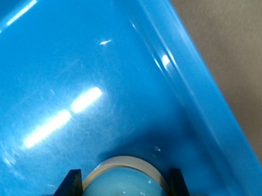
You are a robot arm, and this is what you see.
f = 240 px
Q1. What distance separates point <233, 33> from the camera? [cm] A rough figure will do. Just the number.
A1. 14

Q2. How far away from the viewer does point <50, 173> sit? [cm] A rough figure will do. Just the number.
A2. 18

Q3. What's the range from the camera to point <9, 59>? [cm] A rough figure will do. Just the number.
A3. 18

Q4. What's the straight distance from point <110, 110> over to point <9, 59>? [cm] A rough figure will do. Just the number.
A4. 9

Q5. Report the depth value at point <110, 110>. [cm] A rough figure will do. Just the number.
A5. 16

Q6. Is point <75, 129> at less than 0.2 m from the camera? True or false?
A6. True.

